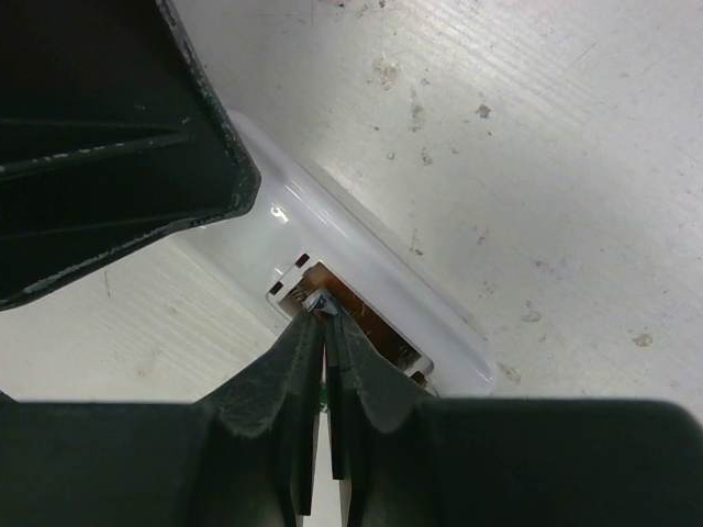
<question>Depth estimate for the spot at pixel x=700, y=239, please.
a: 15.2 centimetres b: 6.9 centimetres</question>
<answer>a</answer>
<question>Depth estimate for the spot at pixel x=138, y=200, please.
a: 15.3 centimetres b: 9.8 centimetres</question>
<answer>b</answer>
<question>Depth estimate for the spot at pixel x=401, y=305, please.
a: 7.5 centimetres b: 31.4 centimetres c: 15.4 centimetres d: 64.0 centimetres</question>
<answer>c</answer>
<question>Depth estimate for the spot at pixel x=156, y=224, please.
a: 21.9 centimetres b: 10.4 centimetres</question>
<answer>b</answer>
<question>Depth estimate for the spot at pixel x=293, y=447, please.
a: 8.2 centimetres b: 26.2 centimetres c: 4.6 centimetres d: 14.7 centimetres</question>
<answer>a</answer>
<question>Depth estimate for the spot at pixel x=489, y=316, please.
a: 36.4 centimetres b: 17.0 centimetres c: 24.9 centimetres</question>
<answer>b</answer>
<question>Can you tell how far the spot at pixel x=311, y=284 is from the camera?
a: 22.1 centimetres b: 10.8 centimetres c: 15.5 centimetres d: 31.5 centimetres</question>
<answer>c</answer>
